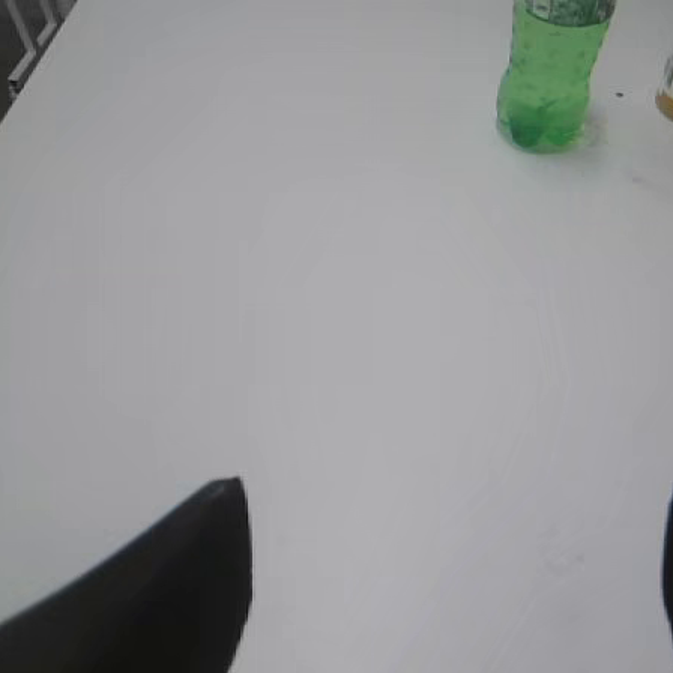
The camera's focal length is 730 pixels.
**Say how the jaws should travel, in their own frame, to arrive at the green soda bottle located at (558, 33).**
Right 5.8 cm / up 8.8 cm / forward 34.1 cm.

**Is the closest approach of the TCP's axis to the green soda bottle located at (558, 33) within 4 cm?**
Nope.

